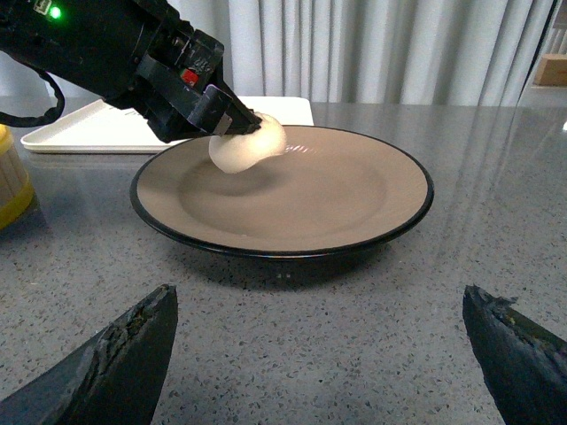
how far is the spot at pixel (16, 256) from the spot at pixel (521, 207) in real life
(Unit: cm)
The spot at pixel (521, 207) and the spot at pixel (16, 256) are 43.1 cm apart.
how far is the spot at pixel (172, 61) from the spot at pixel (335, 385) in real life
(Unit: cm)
The spot at pixel (335, 385) and the spot at pixel (172, 61) are 20.4 cm apart.
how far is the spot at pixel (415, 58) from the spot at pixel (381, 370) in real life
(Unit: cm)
The spot at pixel (381, 370) and the spot at pixel (415, 58) are 61.4 cm apart.
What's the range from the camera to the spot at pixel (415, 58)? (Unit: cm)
The camera sees the spot at pixel (415, 58) at a depth of 63.5 cm.
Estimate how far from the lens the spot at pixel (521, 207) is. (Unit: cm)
From where the picture was taken, the spot at pixel (521, 207) is about 33.0 cm away.
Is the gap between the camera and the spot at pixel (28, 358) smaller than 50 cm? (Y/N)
Y
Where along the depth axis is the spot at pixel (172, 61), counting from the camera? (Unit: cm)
The spot at pixel (172, 61) appears at a camera distance of 21.2 cm.
